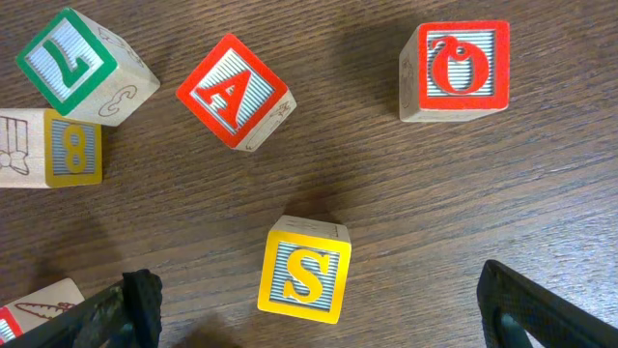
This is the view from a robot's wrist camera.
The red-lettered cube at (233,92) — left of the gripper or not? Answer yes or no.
yes
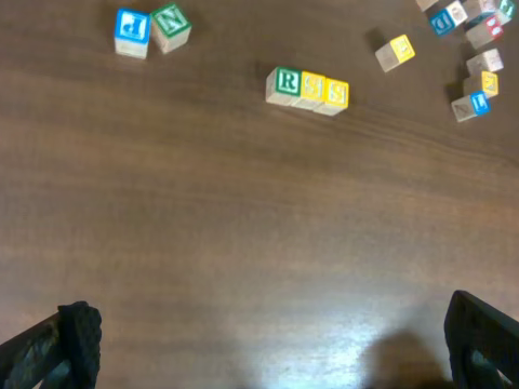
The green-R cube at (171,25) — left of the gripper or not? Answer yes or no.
yes
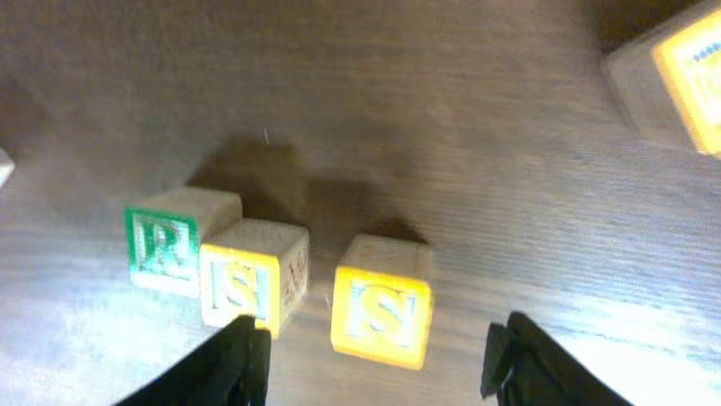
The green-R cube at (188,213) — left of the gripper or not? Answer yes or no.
yes
